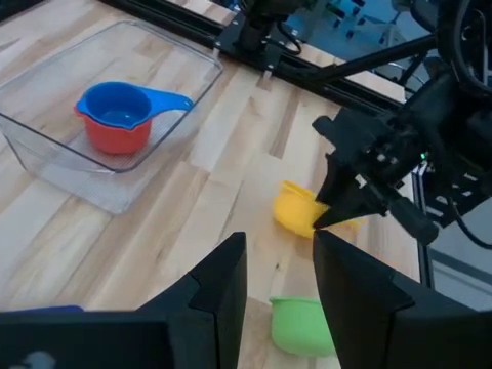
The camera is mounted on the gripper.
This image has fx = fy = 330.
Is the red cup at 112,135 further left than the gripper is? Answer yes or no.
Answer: yes
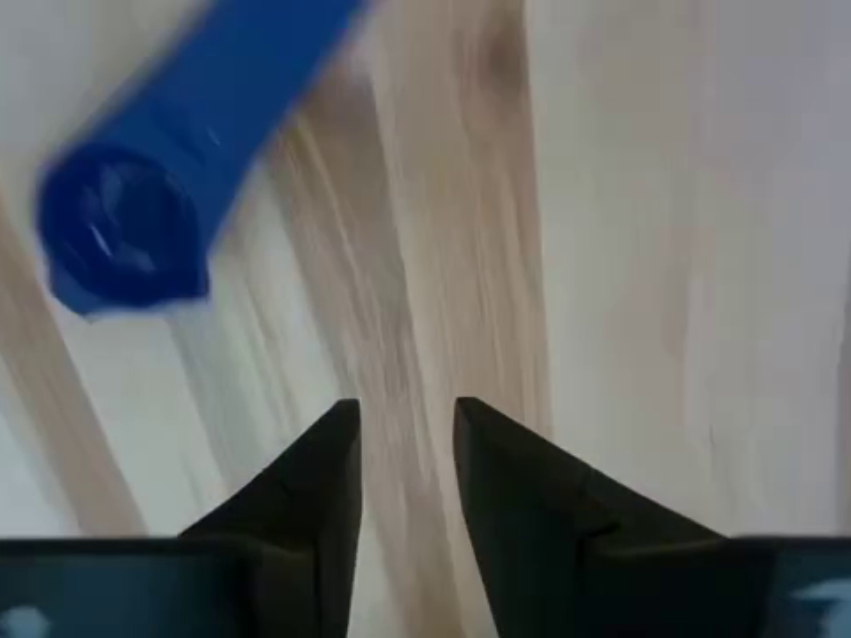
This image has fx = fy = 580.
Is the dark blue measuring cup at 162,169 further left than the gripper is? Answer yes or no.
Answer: yes
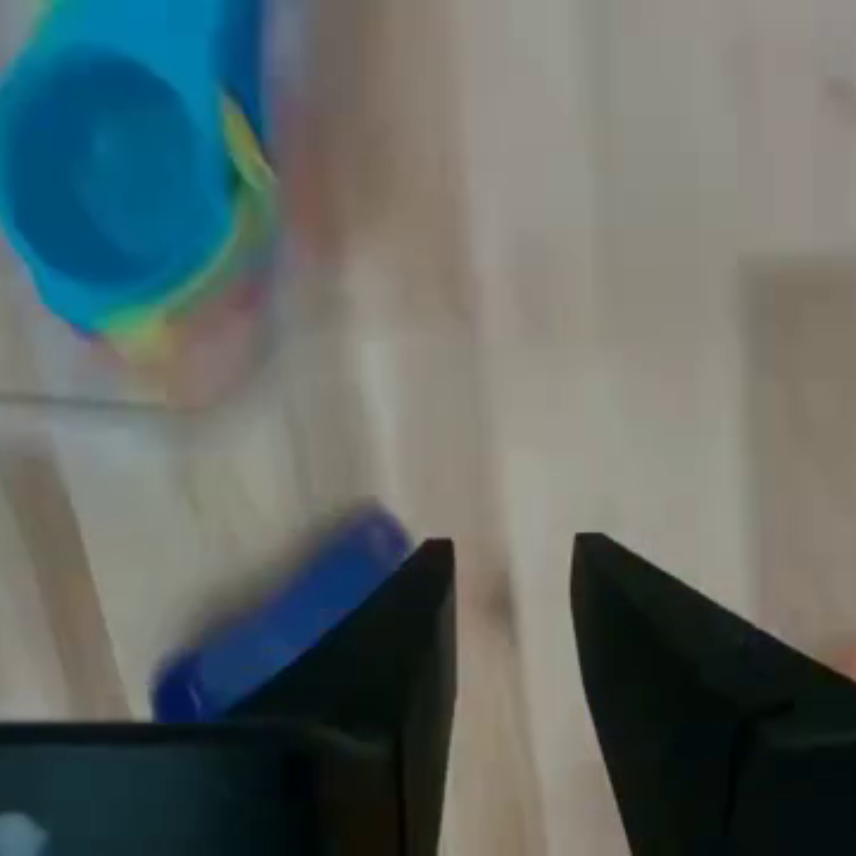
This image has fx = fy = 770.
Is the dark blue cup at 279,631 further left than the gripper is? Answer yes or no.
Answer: yes
